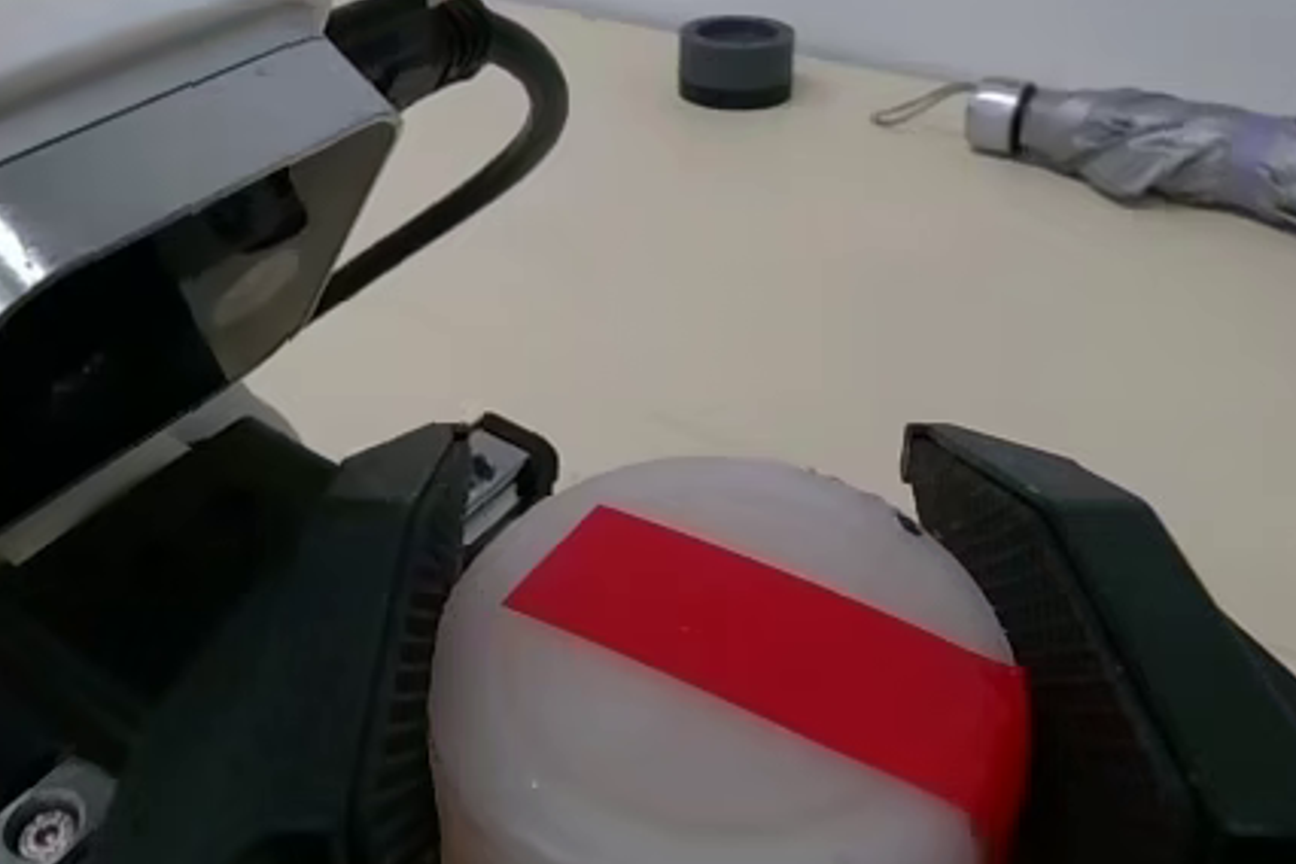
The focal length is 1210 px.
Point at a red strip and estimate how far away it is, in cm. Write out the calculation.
Location: (929, 713)
Opposite edges: (589, 518), (1016, 810)
Apparent size = √((1016 - 589)² + (810 - 518)²) = 517 px
Real size ≈ 3.4 cm
Depth = focal length · real size / apparent size = 1210 · 3.4 / 517 = 8.0 cm
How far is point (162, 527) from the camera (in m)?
0.134
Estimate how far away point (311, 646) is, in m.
0.069
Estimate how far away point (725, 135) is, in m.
0.624
